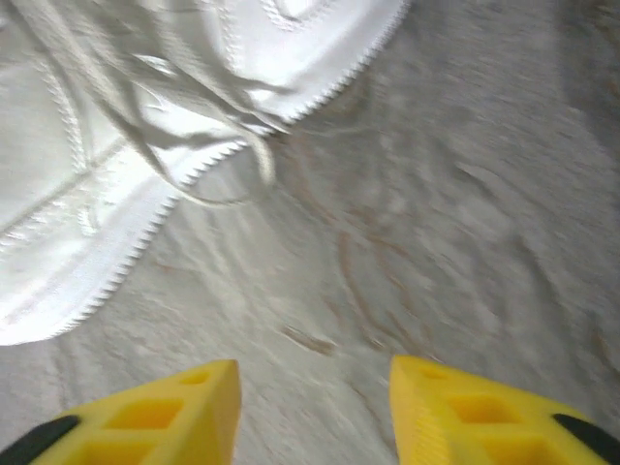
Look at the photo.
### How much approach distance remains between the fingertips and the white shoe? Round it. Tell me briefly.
About 0.05 meters, forward only.

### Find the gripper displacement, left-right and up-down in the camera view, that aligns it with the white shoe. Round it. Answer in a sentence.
That's 0.08 meters left and 0.03 meters up.

